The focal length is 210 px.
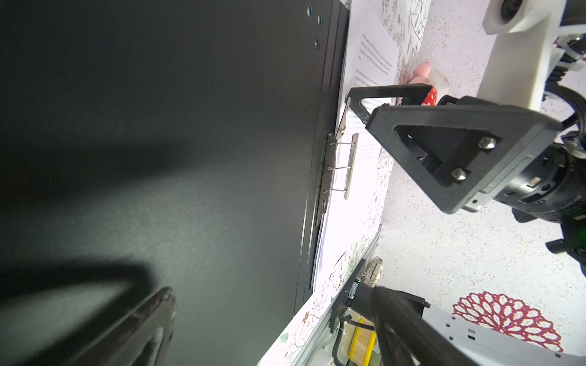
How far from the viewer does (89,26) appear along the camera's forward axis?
61 millimetres

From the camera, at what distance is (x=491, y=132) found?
0.376ft

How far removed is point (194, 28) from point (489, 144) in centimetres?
16.4

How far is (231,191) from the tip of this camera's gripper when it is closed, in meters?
0.059

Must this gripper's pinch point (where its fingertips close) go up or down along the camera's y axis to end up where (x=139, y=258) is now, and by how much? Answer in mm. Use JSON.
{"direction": "up", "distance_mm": 19}

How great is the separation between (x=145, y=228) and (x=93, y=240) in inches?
0.68

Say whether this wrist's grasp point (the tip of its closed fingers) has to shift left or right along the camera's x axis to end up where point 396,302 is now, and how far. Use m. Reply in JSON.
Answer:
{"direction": "right", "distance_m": 0.049}

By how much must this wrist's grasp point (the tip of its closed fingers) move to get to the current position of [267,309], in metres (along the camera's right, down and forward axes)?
(-0.007, 0.062, 0.098)

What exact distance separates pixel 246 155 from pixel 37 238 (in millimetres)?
88

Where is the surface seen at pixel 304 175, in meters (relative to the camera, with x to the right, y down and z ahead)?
(0.025, -0.005, 0.185)

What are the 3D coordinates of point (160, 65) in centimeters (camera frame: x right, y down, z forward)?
(-4.4, -4.1, 7.8)

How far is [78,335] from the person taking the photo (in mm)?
77

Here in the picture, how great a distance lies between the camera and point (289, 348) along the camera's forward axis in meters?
0.272

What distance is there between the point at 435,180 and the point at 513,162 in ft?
0.118

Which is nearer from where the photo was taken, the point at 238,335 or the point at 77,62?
the point at 77,62

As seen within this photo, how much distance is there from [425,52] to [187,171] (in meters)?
0.738

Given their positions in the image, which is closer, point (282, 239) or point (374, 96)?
point (282, 239)

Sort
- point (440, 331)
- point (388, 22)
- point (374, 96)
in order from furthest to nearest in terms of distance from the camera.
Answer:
point (440, 331), point (388, 22), point (374, 96)

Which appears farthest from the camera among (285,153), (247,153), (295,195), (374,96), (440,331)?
(440,331)

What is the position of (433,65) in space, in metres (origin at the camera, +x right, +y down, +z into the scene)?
(0.436, -0.300, 0.563)

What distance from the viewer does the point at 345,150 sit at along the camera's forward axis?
0.231m

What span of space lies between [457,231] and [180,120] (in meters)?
0.779

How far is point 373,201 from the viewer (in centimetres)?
49.3

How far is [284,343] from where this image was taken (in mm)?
252

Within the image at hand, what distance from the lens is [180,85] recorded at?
0.085 m

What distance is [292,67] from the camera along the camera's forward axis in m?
0.138

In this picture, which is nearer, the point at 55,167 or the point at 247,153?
the point at 55,167
